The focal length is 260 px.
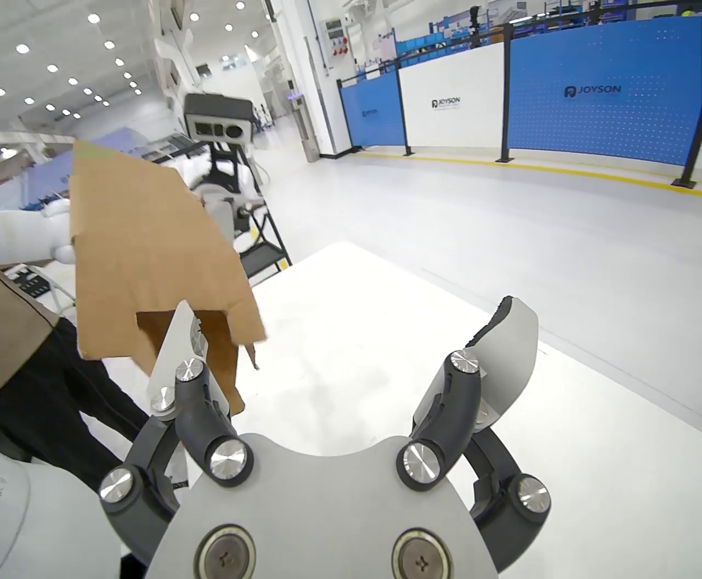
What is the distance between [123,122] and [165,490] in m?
6.04

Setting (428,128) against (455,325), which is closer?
(455,325)

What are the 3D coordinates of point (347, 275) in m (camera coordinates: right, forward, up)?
(0.025, 0.738, 0.020)

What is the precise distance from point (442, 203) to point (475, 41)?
1.56 m

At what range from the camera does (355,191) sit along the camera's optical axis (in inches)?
118.72

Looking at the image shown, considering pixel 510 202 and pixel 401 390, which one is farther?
pixel 510 202

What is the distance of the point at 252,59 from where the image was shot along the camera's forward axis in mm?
4265

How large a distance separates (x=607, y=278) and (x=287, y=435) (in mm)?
1636

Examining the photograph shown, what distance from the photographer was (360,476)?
0.189 feet

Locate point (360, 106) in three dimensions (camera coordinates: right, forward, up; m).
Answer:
(0.277, 3.296, 2.224)

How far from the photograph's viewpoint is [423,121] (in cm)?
284.9

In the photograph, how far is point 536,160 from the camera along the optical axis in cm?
229.5

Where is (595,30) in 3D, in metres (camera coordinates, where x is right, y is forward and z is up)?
(1.732, 1.519, 1.686)

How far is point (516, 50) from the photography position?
1.93 m

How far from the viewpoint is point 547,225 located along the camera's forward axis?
5.373 feet

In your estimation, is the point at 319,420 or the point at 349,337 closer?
the point at 319,420

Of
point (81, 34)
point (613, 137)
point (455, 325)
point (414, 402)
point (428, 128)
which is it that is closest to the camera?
point (414, 402)

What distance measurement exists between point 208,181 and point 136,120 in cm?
567.7

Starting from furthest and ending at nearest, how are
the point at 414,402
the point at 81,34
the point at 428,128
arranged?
1. the point at 81,34
2. the point at 428,128
3. the point at 414,402

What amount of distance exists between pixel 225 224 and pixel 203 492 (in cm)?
24.9

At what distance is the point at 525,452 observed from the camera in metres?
0.32

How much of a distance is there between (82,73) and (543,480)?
6.24 metres

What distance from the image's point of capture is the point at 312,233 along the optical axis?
8.031 feet
